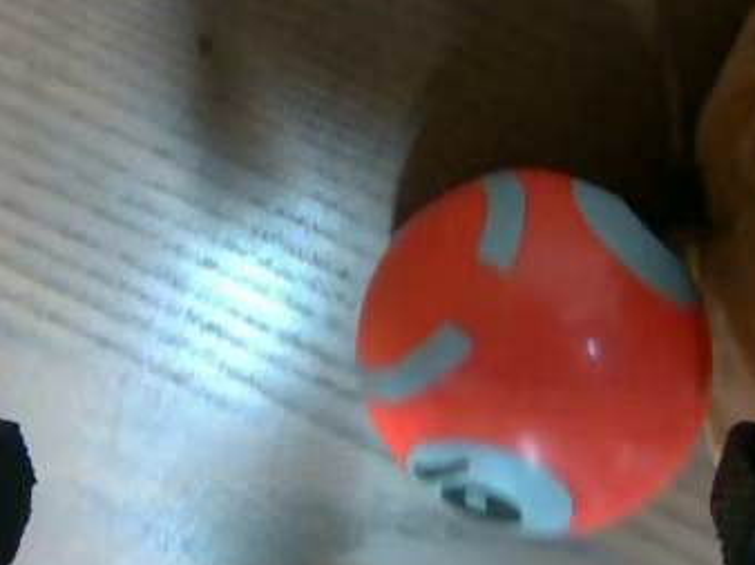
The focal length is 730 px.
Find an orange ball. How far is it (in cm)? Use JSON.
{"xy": [530, 315], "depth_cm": 10.2}
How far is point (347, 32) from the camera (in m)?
0.141
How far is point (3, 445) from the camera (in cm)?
9.1
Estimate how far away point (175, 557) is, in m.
0.181
